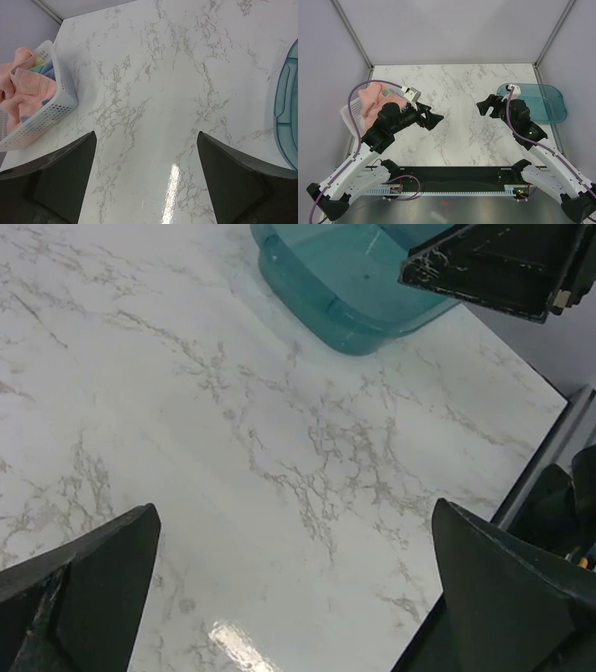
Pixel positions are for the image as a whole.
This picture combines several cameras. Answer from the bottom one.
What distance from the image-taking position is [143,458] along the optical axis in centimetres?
44.3

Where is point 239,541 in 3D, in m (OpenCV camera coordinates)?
(-0.053, 0.085, 0.438)

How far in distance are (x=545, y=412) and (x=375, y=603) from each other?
408 millimetres

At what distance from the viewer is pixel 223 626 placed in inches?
15.68

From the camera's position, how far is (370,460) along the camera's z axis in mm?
532

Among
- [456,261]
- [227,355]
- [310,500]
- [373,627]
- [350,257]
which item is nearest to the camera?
[456,261]

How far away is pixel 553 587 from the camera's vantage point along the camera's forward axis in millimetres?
83

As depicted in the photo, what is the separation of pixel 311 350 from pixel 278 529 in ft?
0.762

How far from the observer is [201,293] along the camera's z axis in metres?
0.563

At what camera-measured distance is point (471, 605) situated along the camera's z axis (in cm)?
11.7

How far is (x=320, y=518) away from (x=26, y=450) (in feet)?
0.890

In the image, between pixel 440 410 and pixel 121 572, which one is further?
pixel 440 410

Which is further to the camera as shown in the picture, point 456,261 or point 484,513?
point 484,513

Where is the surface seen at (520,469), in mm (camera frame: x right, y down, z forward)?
(281, 27, 608)

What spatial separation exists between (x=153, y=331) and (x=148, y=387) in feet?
0.236

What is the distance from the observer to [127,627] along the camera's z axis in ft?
0.398

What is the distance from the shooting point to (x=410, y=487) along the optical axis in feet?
1.751

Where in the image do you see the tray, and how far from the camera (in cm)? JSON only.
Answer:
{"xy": [316, 293], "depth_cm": 51.7}
